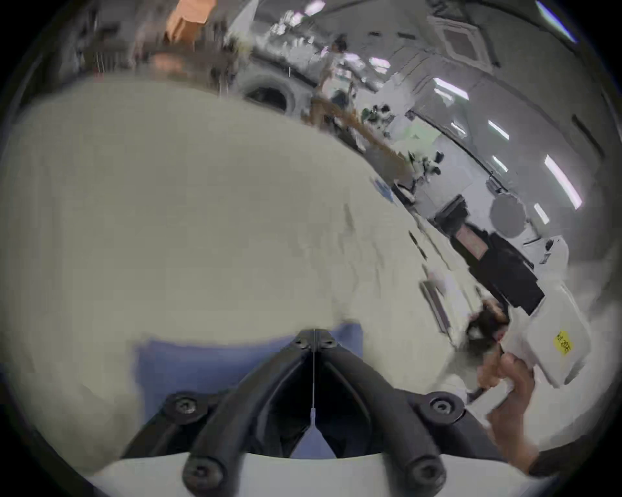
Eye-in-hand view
depth at the spot at <445, 191> = 156.2 inches
distance from camera to the spot at <353, 284> = 12.6 inches
the spot at <351, 216> distance from lens = 18.8 inches
the spot at <241, 323> / the spot at <353, 284> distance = 8.2 inches
